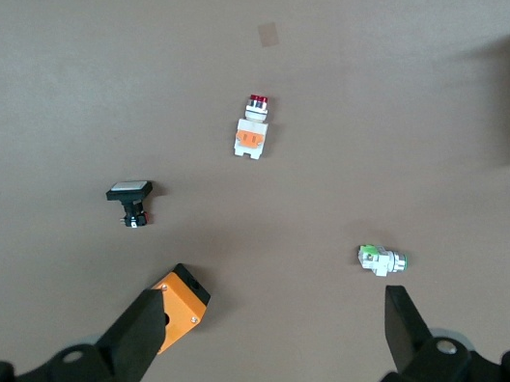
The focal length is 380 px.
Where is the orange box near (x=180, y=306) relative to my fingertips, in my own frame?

It needs 5.7 inches left, 6.3 inches down and 11.8 inches forward.

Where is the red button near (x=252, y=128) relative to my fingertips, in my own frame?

It needs 2.0 inches left, 2.7 inches up and 12.8 inches forward.

